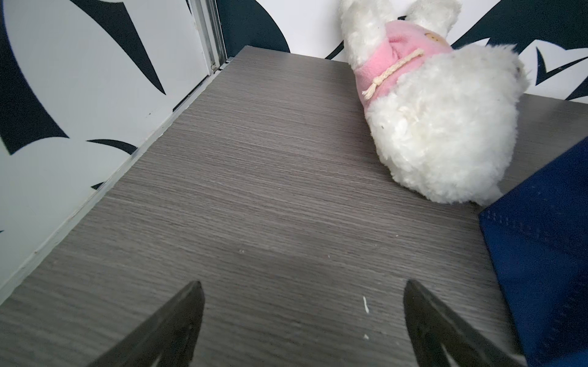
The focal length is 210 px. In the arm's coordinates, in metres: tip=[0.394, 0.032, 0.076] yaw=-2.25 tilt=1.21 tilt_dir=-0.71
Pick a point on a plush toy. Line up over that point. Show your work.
Plush toy: pixel (439, 97)
Where the gripper would land: (294, 320)
Error right in the image ≈ 0.099 m
Error up in the image ≈ 0.112 m
Image right, in the arm's axes = (cos(yaw), sin(yaw)) = (cos(-2.25), sin(-2.25)) = (-0.628, -0.778)
Image up, in the arm's axes = (-sin(yaw), cos(yaw)) = (0.778, -0.628)
Move = error right × image right + error up × image up = 0.099 × (-0.628, -0.778) + 0.112 × (0.778, -0.628) = (0.025, -0.147) m
Target = tip + move = (0.394, 0.032) + (0.025, -0.147) = (0.419, -0.115) m
Distance to move = √(0.025² + (-0.147)²) = 0.149 m
Lined up to begin with (within 0.02 m)? 0.149 ≥ 0.02, so no
